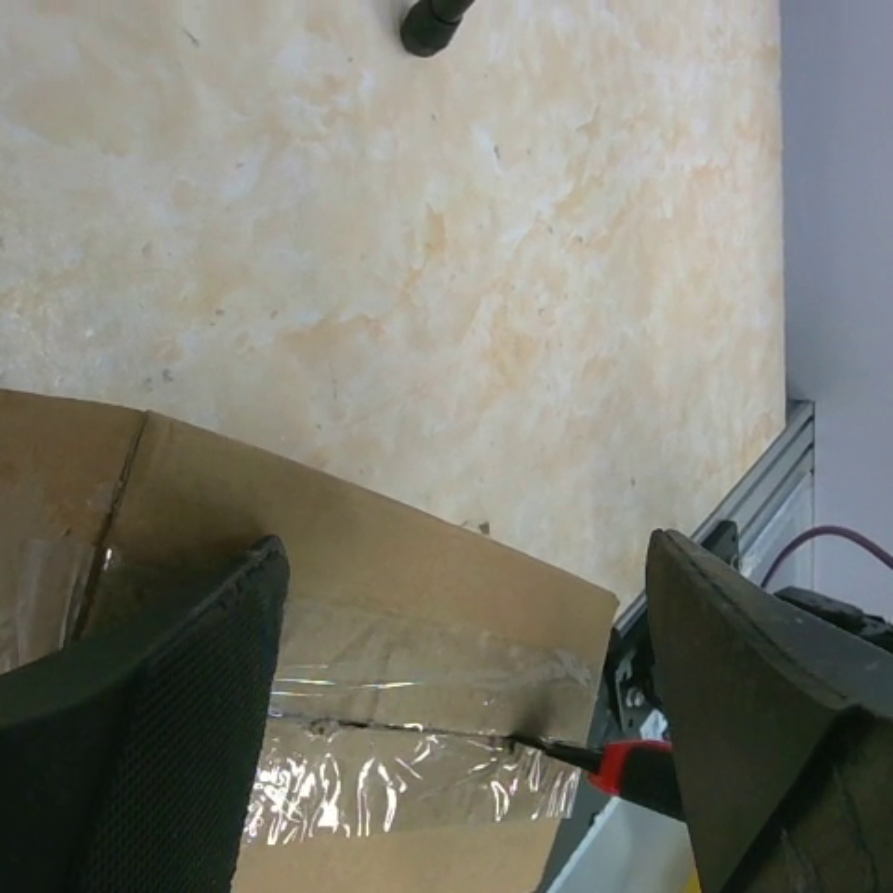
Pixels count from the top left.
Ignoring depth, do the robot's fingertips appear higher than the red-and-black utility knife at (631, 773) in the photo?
yes
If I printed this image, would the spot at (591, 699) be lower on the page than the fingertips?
yes
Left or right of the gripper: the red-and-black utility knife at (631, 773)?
right
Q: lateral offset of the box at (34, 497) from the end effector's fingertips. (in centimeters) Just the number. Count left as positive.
7.6
